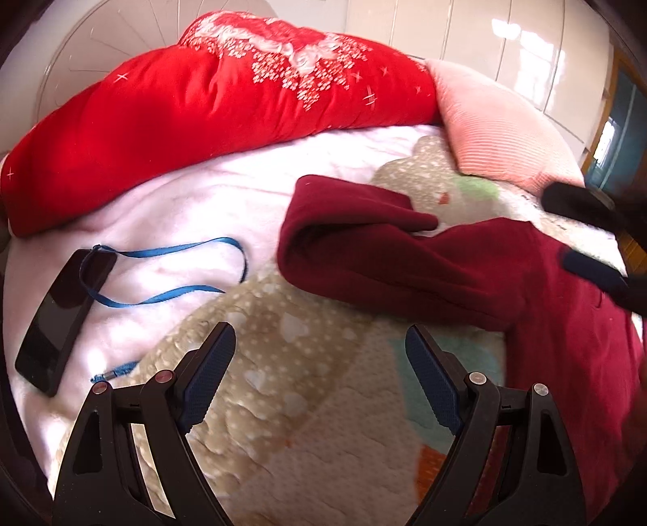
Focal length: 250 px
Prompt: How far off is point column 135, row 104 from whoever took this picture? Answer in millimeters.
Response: around 162 mm

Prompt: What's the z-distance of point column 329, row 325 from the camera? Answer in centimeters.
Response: around 15.4 cm

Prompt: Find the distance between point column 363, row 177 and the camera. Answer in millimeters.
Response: around 285 mm

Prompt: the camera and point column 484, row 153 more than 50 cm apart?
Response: no

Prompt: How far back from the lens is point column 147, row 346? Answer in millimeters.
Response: around 136 mm

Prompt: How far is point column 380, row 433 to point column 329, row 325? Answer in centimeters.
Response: around 7.4 cm

